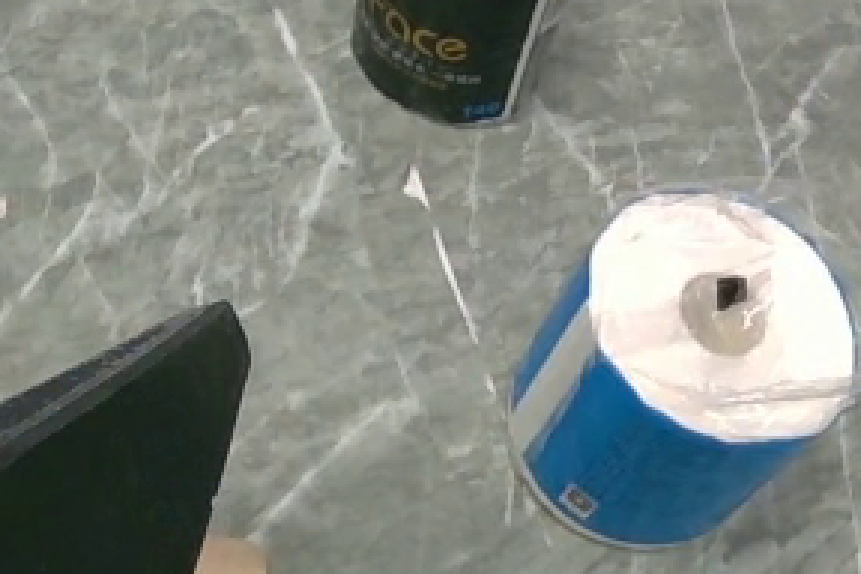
**Must the blue roll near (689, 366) go left or right to be in the horizontal centre of the picture?**
Left.

**Hey, can you tell me if the blue roll is narrower than 0.05 meters?**
No.

